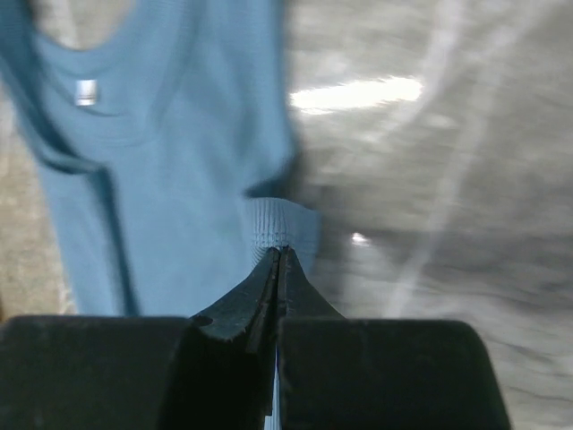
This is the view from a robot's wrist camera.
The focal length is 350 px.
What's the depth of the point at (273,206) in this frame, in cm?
14.5 cm
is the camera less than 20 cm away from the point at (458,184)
yes
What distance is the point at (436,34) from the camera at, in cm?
12.8 cm
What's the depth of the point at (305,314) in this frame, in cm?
8.0 cm
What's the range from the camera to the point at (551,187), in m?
0.123 m
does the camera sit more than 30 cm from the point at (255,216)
no
